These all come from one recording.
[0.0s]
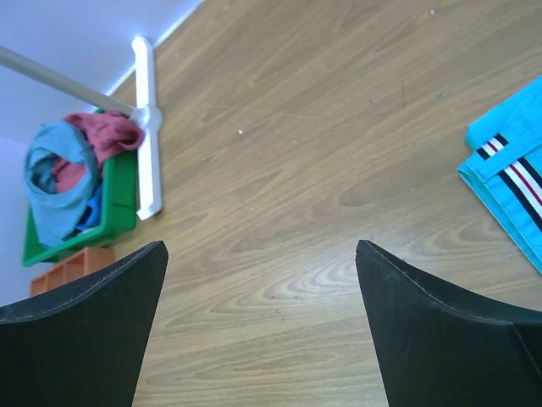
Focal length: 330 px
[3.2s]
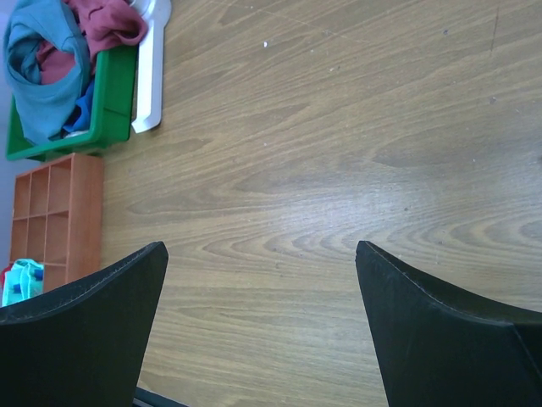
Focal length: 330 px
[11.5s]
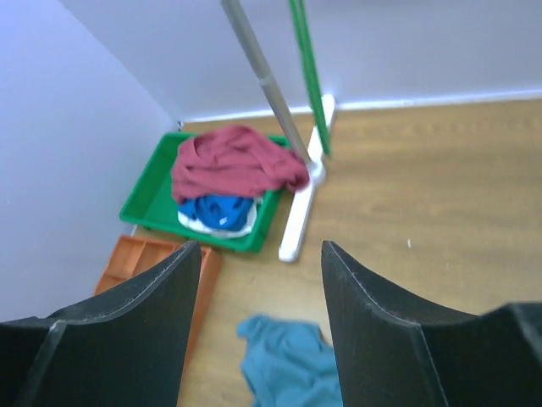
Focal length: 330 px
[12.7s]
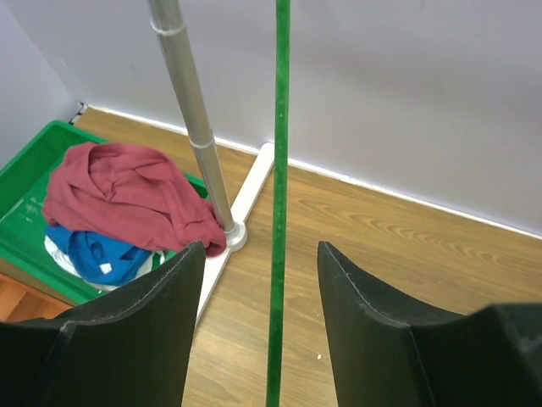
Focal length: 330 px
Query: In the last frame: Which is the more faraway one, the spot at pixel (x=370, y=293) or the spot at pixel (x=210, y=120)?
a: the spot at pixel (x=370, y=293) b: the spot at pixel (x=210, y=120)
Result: b
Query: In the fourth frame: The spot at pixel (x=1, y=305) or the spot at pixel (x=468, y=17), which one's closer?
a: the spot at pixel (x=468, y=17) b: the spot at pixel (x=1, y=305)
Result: a
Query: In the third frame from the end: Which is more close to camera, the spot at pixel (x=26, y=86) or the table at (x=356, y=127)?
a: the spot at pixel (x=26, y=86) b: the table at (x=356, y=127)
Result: b
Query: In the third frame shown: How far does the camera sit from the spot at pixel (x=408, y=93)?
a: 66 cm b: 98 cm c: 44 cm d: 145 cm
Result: a
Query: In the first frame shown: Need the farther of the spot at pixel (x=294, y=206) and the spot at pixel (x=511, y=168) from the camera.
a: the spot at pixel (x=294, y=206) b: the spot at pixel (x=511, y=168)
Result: a
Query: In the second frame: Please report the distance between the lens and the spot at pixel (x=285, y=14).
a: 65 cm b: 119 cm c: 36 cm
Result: c
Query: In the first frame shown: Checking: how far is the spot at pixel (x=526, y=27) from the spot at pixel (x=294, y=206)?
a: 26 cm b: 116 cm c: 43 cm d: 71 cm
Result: a
